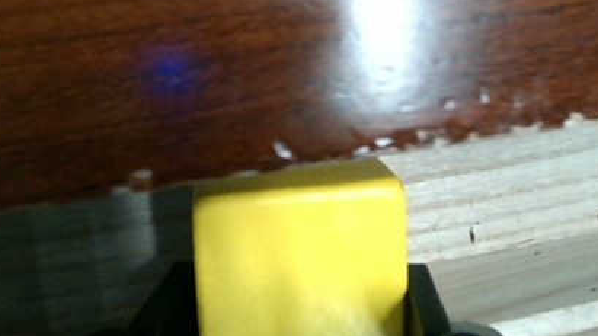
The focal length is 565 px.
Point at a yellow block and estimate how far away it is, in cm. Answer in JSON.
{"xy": [300, 269], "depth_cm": 12.9}
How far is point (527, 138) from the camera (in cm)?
19.9
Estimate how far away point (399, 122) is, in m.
0.091
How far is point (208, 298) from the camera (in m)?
0.126
